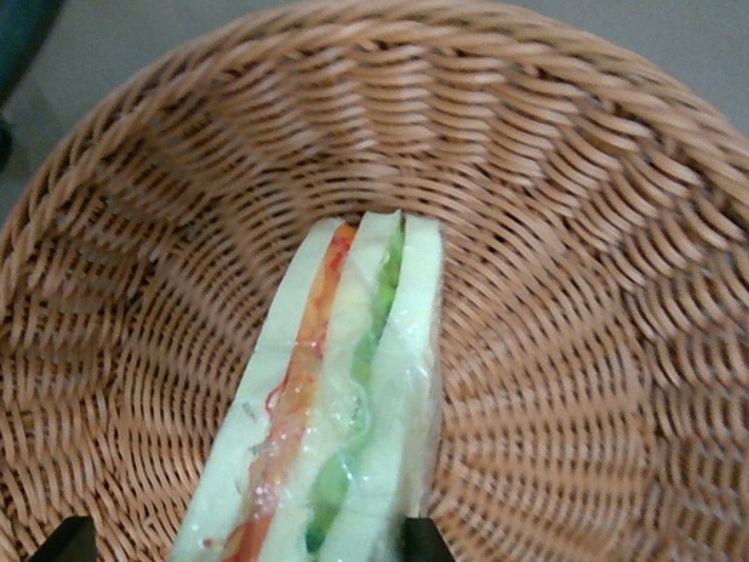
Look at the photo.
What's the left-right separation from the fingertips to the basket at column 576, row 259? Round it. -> right by 12 cm
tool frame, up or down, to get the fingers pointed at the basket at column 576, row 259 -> up
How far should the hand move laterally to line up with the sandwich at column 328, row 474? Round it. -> right by 2 cm
